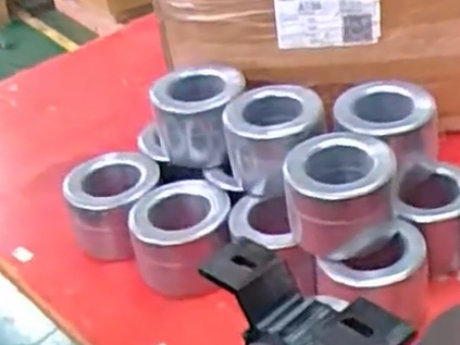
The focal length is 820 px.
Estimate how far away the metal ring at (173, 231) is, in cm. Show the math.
Edges: (181, 180), (181, 298)
Physical span ≈ 8.4 cm
Span in pixels = 298 − 180 = 118 px
Distance from the camera = focal length × physical span ÷ span in pixels = 820 × 8.4 ÷ 118 = 58.4 cm
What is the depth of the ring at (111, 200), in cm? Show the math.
Edges: (112, 151), (112, 262)
Physical span ≈ 8.4 cm
Span in pixels = 262 − 151 = 111 px
Distance from the camera = focal length × physical span ÷ span in pixels = 820 × 8.4 ÷ 111 = 62.1 cm
